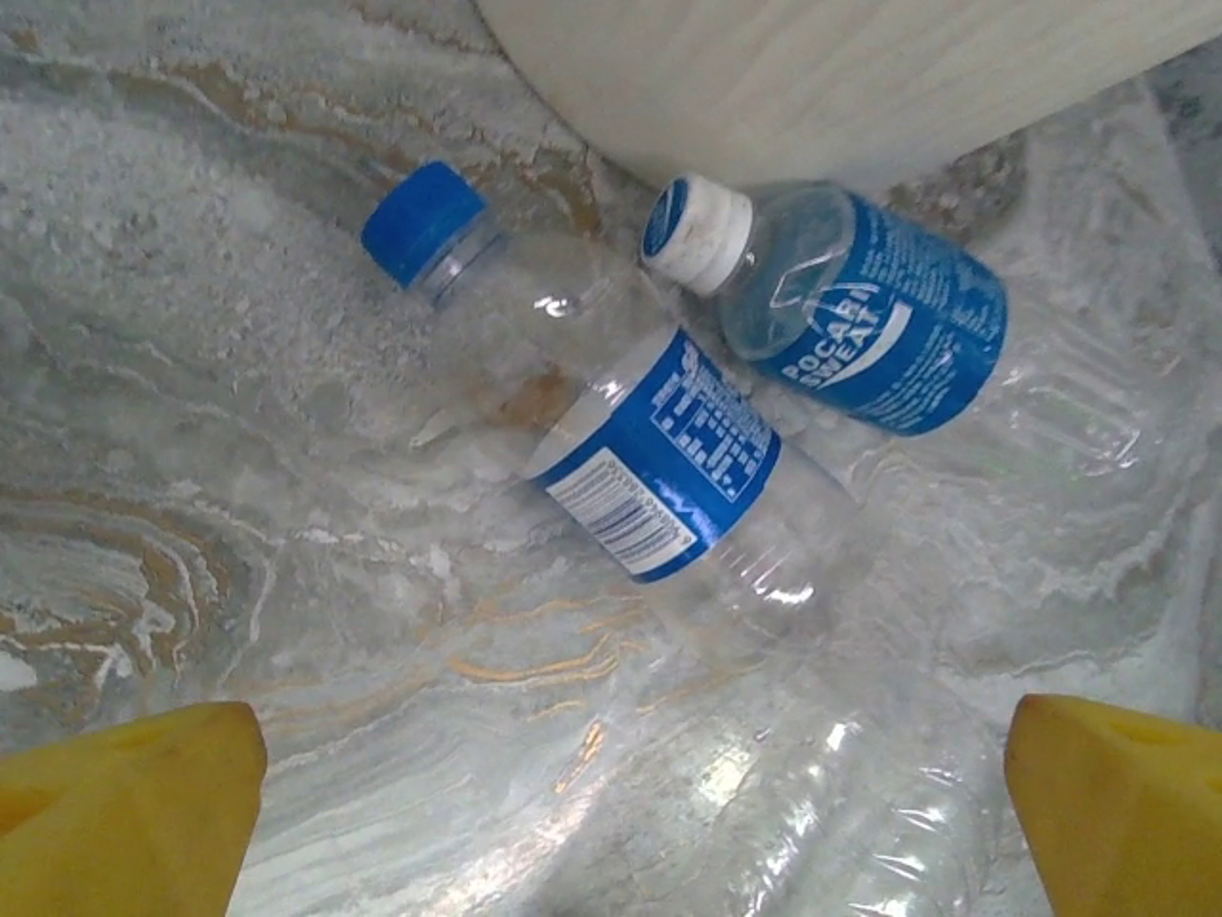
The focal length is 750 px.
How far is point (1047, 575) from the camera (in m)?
0.33
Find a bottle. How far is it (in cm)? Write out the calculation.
Pixel: (558, 342)
Edge pixels: (532, 480), (688, 337)
Size in pixels = √((688 − 532)² + (480 − 337)²) = 212 px
Actual size ≈ 5.3 cm
Distance = focal length × actual size / size in pixels = 750 × 5.3 / 212 = 18.8 cm
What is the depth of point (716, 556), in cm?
18.6
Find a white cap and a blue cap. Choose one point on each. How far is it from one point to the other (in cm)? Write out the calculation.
White cap: pixel (694, 239), depth ≈ 21.0 cm
Blue cap: pixel (434, 205), depth ≈ 17.7 cm
Gap in the image plane ≈ 6.5 cm
Depth gap = 21.0 − 17.7 = 3.3 cm
Distance = √(gap in the image plane² + depth gap²) = √(6.5² + 3.3²) = 7.3 cm
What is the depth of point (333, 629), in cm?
19.3
